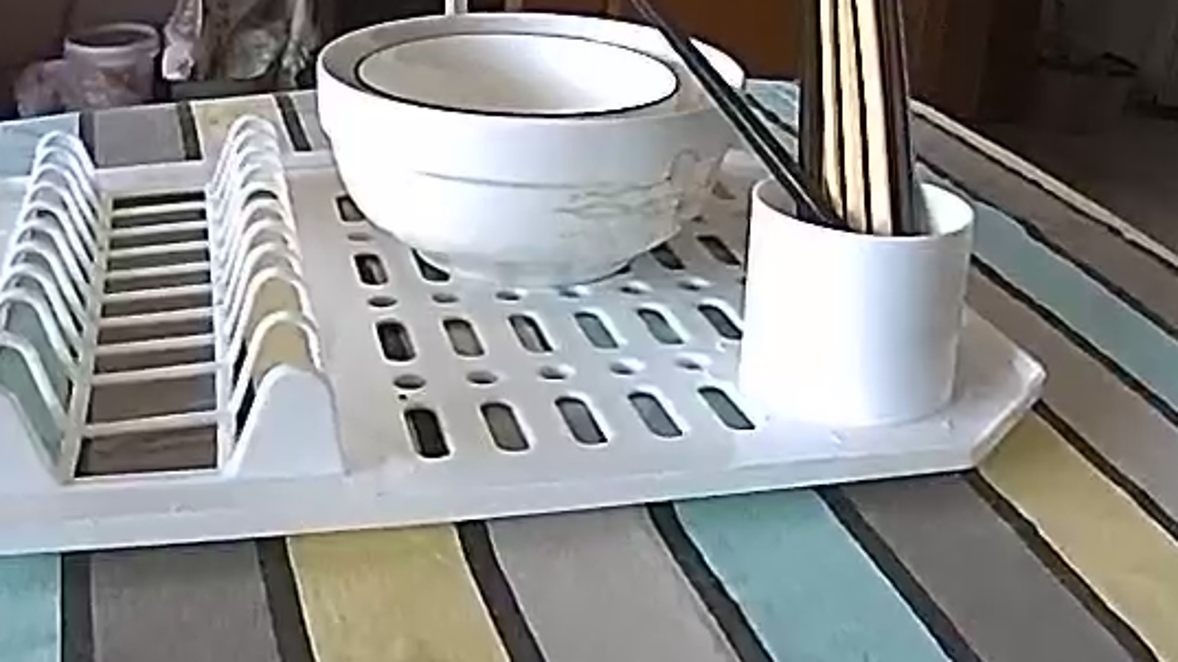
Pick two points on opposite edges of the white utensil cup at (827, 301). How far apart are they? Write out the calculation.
Real size ≈ 6.6 cm
Opposite edges: (746, 297), (965, 310)
Apparent size = √((965 - 746)² + (310 - 297)²) = 219 px
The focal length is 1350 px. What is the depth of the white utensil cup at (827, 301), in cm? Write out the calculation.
Distance = focal length · real size / apparent size = 1350 · 6.6 / 219 = 40.7 cm
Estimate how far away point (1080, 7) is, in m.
3.41
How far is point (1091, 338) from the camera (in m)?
0.49
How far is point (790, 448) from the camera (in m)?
0.38
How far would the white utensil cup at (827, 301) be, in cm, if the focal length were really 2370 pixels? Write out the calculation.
Distance = focal length · real size / apparent size = 2370 · 6.6 / 219 = 71.4 cm
